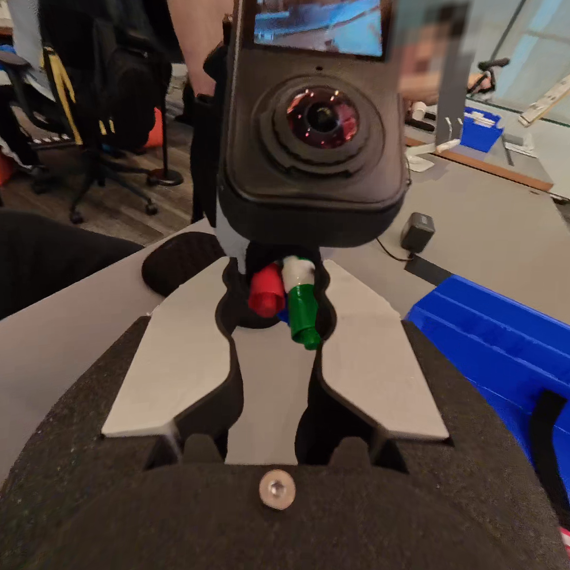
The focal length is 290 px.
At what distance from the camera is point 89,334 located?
27.3 centimetres

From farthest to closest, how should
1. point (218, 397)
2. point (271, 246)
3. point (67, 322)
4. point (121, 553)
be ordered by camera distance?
point (67, 322) > point (271, 246) > point (218, 397) > point (121, 553)

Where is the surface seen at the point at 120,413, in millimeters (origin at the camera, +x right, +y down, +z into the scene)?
(-36, 28, 62)

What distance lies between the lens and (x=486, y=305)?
0.979ft

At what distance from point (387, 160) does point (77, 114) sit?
1.563 m

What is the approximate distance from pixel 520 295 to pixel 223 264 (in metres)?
0.683

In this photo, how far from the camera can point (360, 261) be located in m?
0.559

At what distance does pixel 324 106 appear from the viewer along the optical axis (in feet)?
0.218

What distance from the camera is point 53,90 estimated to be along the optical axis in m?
1.124

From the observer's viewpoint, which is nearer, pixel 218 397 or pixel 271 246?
pixel 218 397

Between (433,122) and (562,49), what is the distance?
10.242ft

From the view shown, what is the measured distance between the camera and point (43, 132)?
211.4 centimetres

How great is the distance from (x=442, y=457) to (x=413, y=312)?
0.943ft

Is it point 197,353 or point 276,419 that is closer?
point 197,353

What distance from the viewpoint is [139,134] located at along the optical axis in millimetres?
1370

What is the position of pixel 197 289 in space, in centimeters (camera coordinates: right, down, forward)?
(-3.1, 0.2, 10.2)

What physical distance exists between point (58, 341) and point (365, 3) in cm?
31.9

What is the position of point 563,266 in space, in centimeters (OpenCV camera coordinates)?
(67.9, -4.5, 74.7)

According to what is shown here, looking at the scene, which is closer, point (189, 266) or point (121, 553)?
point (121, 553)

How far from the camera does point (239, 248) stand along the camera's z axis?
19.1cm

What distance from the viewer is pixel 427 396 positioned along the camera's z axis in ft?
0.230

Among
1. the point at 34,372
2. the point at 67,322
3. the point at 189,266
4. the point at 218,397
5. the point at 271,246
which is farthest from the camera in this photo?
the point at 189,266

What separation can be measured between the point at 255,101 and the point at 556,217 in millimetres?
1366
